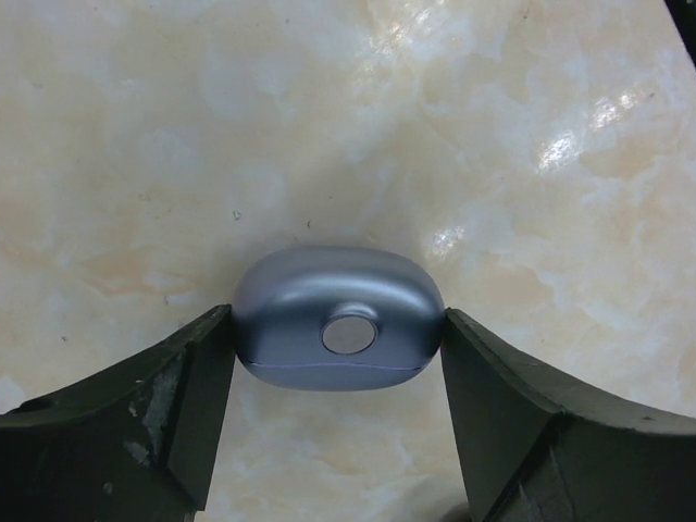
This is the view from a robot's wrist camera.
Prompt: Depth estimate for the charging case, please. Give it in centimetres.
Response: 12.5

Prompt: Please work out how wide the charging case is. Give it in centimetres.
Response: 4.2

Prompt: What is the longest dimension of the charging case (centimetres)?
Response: 6.0

